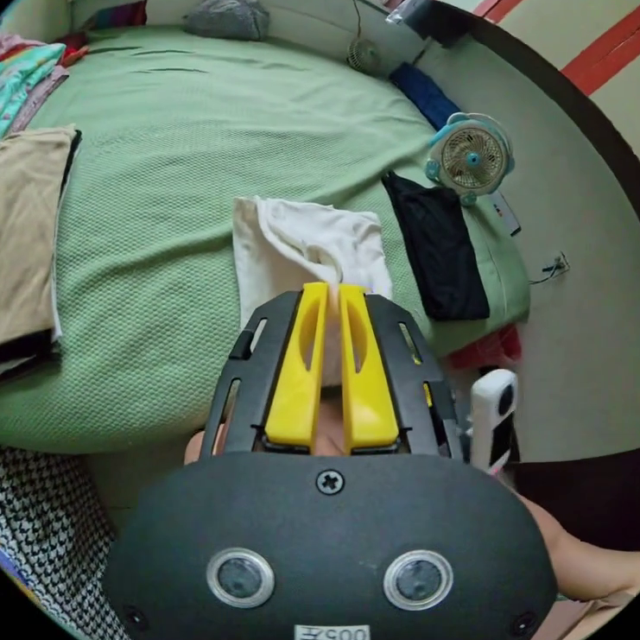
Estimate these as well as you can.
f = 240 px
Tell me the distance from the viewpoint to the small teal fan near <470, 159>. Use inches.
About 23.0 in

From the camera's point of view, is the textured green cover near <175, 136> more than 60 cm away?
No

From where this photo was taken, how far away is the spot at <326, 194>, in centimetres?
About 42.4 cm

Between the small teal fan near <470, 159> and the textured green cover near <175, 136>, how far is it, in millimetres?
About 838 mm

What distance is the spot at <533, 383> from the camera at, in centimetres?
About 95.4 cm

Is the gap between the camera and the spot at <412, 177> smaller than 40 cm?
No

